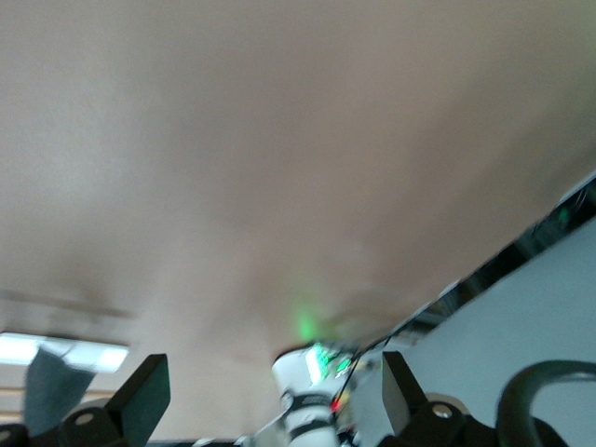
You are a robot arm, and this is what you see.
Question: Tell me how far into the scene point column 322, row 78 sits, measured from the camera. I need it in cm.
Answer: The z-distance from the camera to point column 322, row 78 is 46.7cm.

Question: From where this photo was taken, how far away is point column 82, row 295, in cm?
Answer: From the viewpoint of this photo, point column 82, row 295 is 67.1cm away.

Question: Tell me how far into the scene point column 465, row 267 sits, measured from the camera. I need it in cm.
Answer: The z-distance from the camera to point column 465, row 267 is 84.0cm.

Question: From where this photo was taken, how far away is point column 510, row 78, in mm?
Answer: Along the camera's viewing axis, point column 510, row 78 is 513mm out.

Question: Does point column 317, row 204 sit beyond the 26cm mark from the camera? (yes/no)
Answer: yes

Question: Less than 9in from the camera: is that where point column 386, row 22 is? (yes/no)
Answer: no

